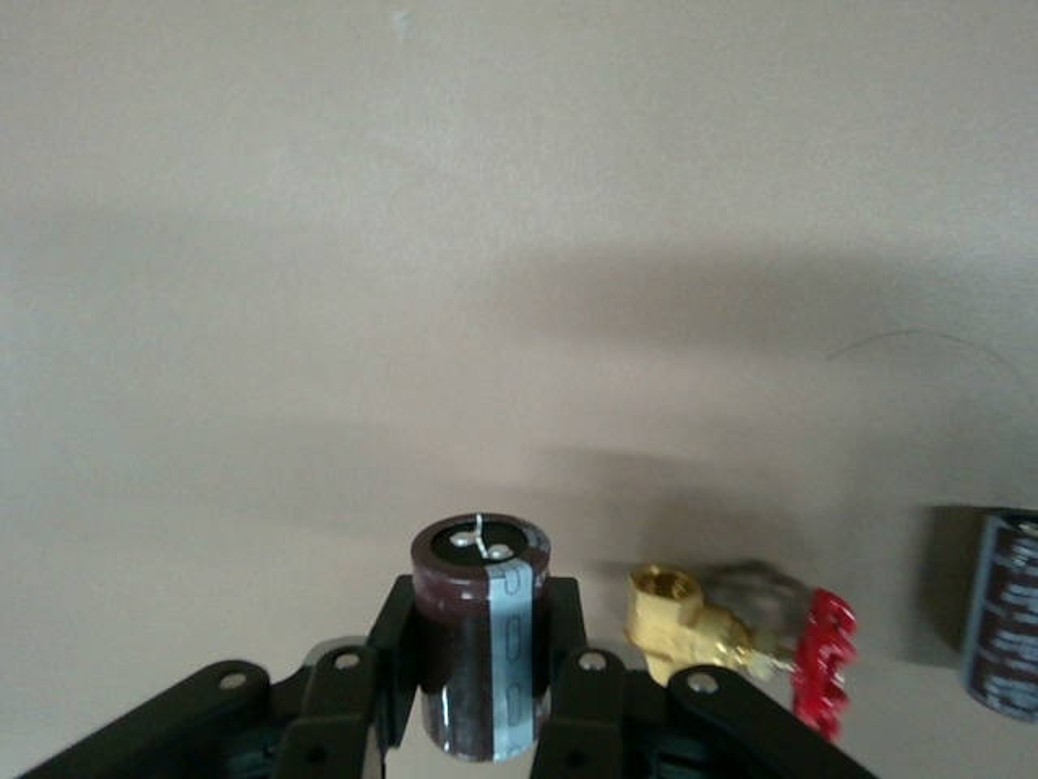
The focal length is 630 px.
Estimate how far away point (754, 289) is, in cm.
21.0
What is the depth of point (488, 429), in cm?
23.7
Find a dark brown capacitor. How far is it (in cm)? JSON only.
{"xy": [484, 649], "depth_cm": 12.9}
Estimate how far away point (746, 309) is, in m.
0.21
